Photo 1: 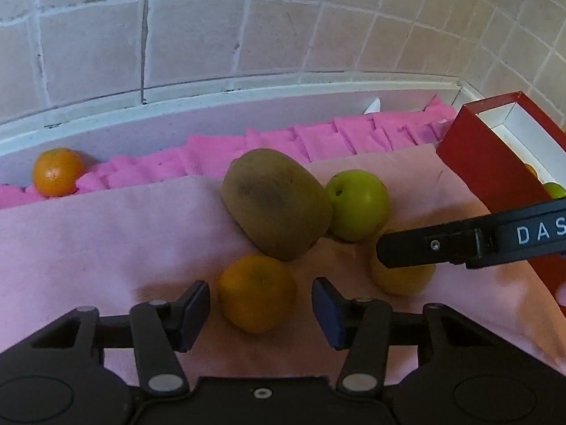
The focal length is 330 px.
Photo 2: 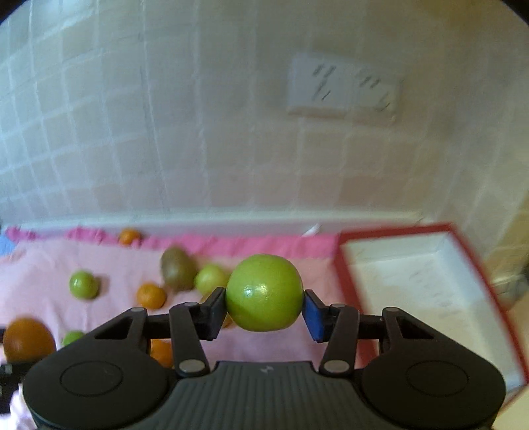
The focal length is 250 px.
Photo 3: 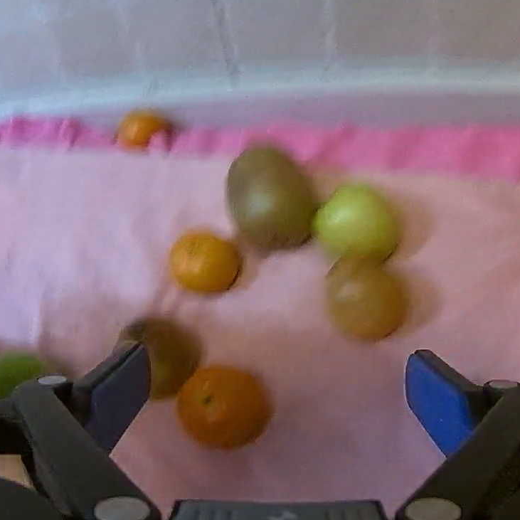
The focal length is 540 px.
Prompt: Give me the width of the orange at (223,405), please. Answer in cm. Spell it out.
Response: Five centimetres

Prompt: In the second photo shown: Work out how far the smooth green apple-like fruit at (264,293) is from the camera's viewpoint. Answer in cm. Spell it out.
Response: Twelve centimetres

